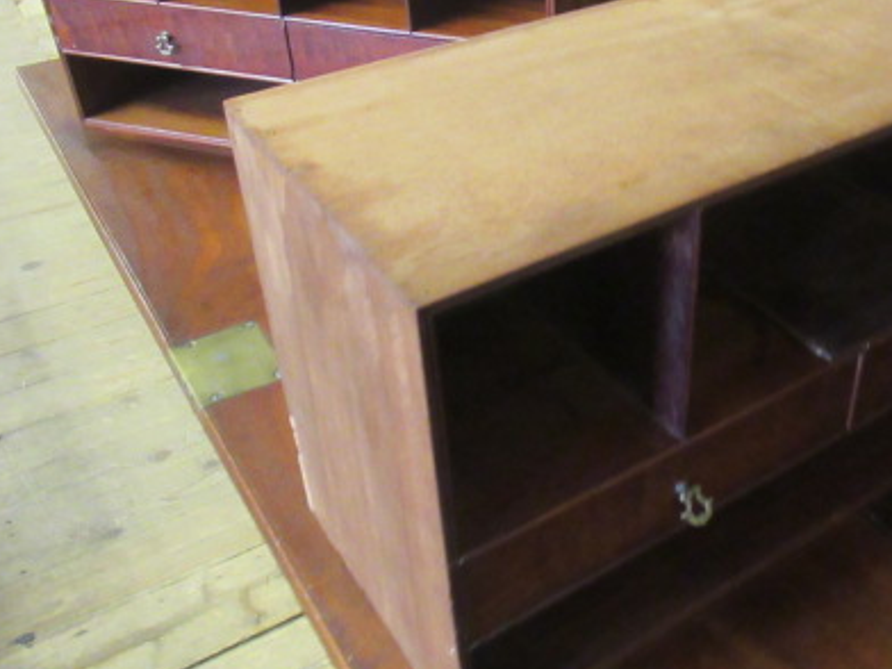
Compared with the drawer front near column 649, row 504, the spot at pixel column 58, row 595 is farther from the lens by 212 millimeters.
Compared with the spot at pixel column 733, row 133, the spot at pixel column 237, row 615 is farther from the lens by 251 millimeters.
From the lens, the spot at pixel column 160, row 645 is about 954 millimeters away.
As the crow flies, the spot at pixel column 237, row 615 to the drawer front near column 649, row 504 is 348 millimeters.
A string stretched from the spot at pixel column 160, row 645 to the spot at pixel column 58, row 595 would measure 86 millimeters.
